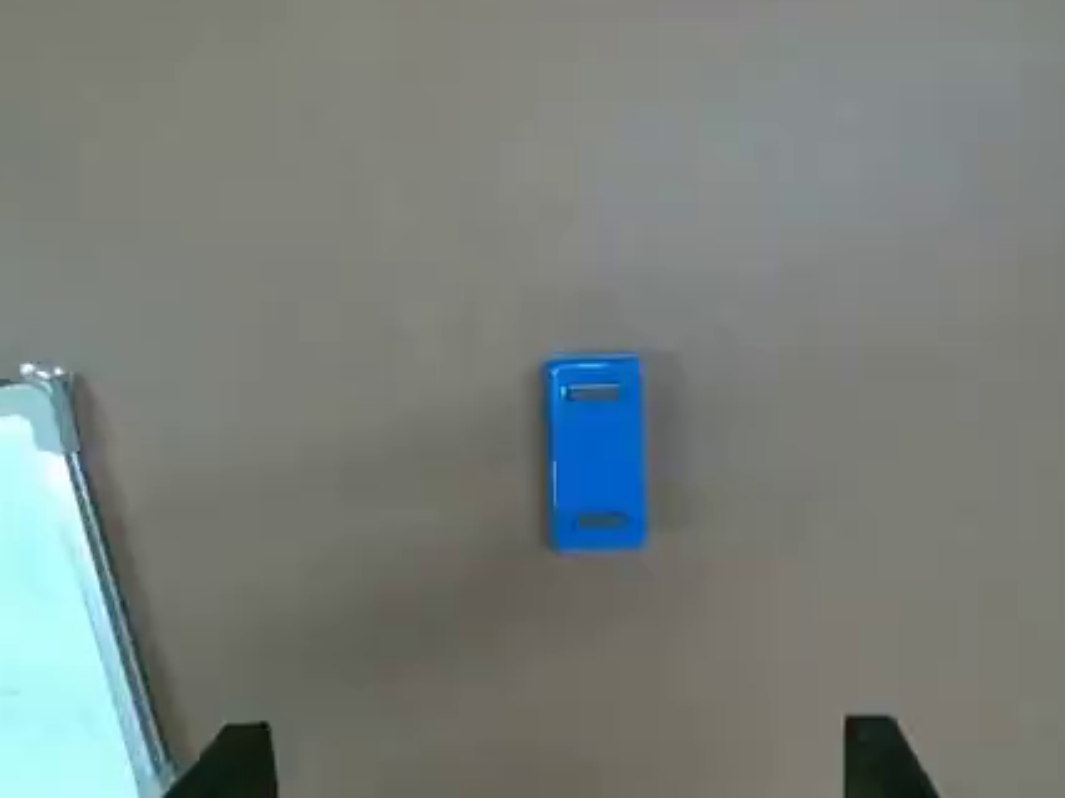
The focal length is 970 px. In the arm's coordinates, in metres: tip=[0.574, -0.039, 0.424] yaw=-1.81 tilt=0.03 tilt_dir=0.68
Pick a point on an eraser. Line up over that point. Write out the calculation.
Eraser: at (597, 450)
Going straight down, the gripper lands at: (626, 417)
Offset right in the picture: about -0.017 m
Offset up in the picture: about -0.018 m
Picture right, in the arm's axes = (cos(yaw), sin(yaw)) = (cos(-1.81), sin(-1.81)) = (-0.237, -0.972)
Picture up, in the arm's axes = (-sin(yaw), cos(yaw)) = (0.972, -0.237)
Move = offset right * picture right + offset up * picture up = -0.017 * (-0.237, -0.972) + (-0.018) * (0.972, -0.237) = (-0.013, 0.021) m
Target = tip + move = (0.574, -0.039) + (-0.013, 0.021) = (0.561, -0.018) m
Length of the move = sqrt((-0.013)^2 + 0.021^2) = 0.025 m
Lined up before the move (within 0.02 m)? 0.025 >= 0.02, so no
